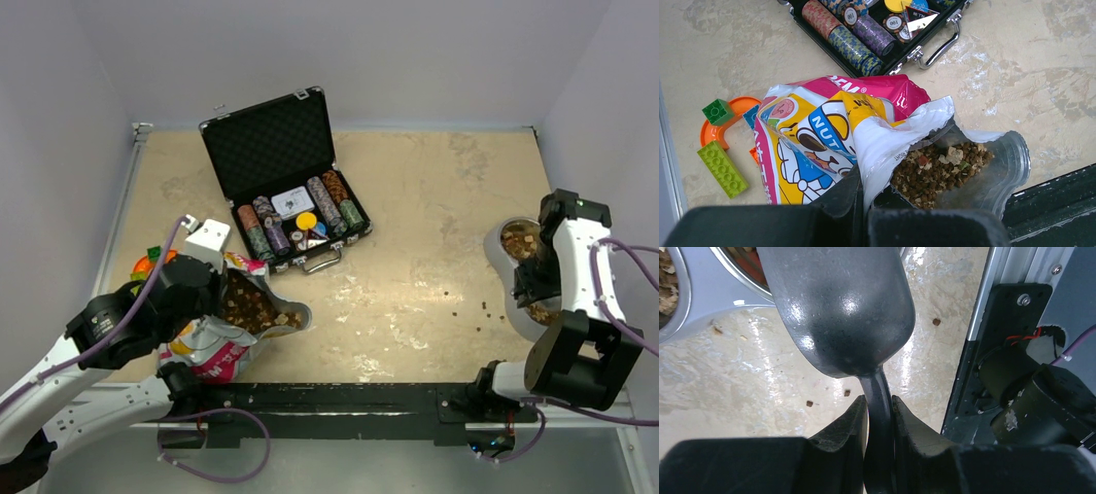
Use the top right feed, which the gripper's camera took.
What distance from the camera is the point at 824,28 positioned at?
1.204ft

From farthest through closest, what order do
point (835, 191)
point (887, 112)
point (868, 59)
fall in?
point (868, 59)
point (887, 112)
point (835, 191)

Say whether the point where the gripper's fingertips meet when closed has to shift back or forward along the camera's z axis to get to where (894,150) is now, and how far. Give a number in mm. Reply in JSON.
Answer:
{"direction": "back", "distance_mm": 51}

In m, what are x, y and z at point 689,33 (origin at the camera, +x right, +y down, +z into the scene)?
(-0.366, -0.175, 0.417)

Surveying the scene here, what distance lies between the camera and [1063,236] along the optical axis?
1.130 feet

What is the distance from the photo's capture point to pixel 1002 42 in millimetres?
401

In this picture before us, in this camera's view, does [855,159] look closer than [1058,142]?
Yes

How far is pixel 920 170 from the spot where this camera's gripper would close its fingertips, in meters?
0.126

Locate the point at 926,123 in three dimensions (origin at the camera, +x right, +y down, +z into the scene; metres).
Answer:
(0.026, -0.001, 0.126)

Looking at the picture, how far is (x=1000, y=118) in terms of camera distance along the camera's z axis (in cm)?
38.1

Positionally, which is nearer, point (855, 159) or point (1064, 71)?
point (855, 159)

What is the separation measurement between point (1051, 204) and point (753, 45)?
0.589 meters

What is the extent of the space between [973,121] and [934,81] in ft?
0.318

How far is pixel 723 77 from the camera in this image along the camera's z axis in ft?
1.322

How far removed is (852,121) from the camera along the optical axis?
4.60 inches

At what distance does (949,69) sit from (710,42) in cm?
45.0

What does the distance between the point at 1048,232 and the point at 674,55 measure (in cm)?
72.2

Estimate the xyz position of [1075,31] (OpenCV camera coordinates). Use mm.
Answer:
(355, -172, 400)

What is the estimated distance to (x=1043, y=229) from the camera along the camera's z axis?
345 millimetres

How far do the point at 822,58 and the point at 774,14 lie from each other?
13.0 cm

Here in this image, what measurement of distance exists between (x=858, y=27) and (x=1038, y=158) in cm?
37.5

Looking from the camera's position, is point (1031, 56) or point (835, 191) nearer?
point (835, 191)

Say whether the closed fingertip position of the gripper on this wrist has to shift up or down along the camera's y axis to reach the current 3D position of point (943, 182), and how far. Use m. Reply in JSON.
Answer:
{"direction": "down", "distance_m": 0.042}

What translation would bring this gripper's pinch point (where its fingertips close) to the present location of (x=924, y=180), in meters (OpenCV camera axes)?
(0.058, 0.039, 0.107)

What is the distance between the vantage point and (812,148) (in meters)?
0.140

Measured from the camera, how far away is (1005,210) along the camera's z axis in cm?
35.4

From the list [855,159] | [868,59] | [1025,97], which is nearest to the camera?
[855,159]
